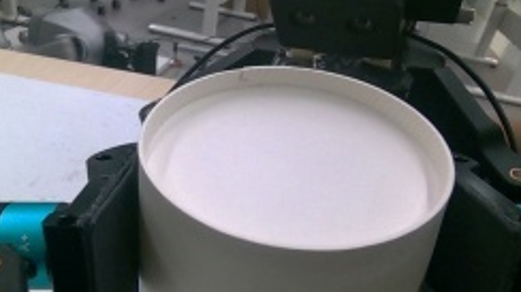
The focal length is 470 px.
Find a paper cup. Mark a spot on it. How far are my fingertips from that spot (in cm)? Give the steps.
Where the fingertips would meet: at (274, 202), depth ≈ 11.4 cm
Paper cup: at (295, 167), depth ≈ 8.6 cm
Forward = object depth − fingertip depth = 8.6 − 11.4 = -2.8 cm
Right of the fingertips ≈ 0.2 cm
Down from the fingertips ≈ -0.8 cm
Distance = √(forward² + right² + down²) = √((-2.8)² + 0.2² + (-0.8)²) = 2.9 cm
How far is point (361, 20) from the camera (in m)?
0.142
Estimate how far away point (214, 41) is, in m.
2.698
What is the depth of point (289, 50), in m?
0.168
